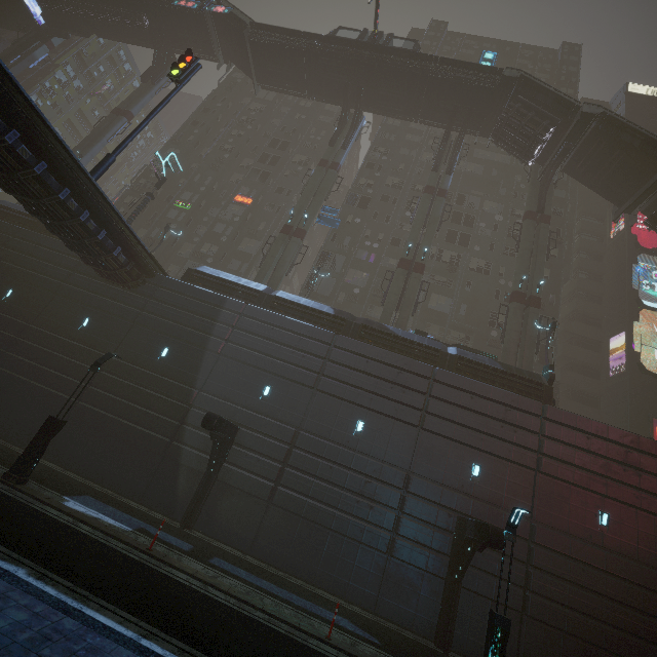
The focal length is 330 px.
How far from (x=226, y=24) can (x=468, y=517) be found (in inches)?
1879

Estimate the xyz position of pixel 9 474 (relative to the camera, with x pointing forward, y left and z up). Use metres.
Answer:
(12.09, 11.73, -5.39)

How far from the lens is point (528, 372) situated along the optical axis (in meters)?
19.7

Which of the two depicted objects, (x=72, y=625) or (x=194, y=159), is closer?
(x=72, y=625)

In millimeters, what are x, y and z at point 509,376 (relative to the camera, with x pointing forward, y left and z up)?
(19250, -10618, -2797)

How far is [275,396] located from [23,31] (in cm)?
6034

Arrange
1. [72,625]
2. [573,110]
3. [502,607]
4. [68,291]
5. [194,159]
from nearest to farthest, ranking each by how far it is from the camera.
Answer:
[72,625], [502,607], [68,291], [573,110], [194,159]

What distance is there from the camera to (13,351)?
19.4 meters

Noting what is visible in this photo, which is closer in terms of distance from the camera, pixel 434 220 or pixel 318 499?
pixel 318 499

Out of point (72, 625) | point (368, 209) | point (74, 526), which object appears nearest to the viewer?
point (72, 625)

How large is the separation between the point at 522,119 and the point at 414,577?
33.8 metres

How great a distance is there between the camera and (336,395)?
18125 mm

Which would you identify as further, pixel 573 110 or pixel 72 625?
pixel 573 110

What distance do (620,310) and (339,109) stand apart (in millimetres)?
42715

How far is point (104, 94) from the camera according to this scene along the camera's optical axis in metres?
62.4

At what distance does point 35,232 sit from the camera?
23281 millimetres

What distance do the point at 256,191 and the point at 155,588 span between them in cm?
3792

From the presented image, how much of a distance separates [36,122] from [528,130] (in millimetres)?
32915

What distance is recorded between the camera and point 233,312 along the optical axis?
2062 centimetres

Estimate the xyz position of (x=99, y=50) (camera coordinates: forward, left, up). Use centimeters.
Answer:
(5903, 4123, 4990)

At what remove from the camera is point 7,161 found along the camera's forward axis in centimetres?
1290

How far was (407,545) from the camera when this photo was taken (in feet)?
49.6

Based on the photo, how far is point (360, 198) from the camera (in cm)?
3788
